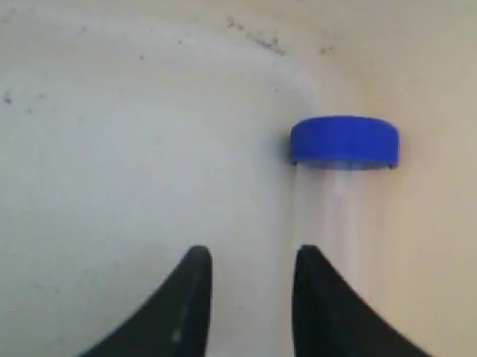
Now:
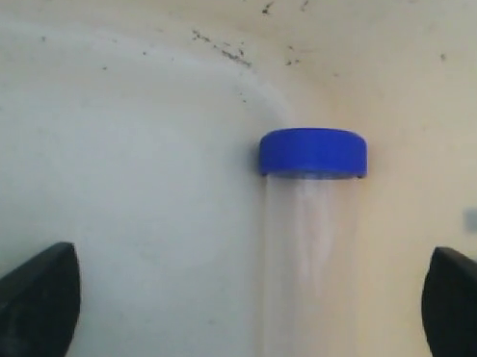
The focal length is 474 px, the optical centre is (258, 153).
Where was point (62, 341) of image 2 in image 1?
on the gripper
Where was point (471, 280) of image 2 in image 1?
on the gripper
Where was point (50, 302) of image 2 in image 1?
on the gripper
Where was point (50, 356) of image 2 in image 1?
on the gripper
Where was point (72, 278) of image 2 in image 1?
on the gripper
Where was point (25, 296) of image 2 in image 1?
on the gripper
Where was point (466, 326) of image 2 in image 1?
on the gripper
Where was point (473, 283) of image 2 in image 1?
on the gripper
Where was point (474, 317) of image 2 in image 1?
on the gripper
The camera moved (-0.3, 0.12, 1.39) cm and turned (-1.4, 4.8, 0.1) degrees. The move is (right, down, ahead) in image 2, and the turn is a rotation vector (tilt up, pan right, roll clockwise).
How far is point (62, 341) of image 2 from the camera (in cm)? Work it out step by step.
Same point in image 1: it moves with the camera, so can't triangulate
Estimated depth ≈ 10.8 cm
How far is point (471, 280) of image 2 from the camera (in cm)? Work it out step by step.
Same point in image 1: it moves with the camera, so can't triangulate
Estimated depth ≈ 10.0 cm
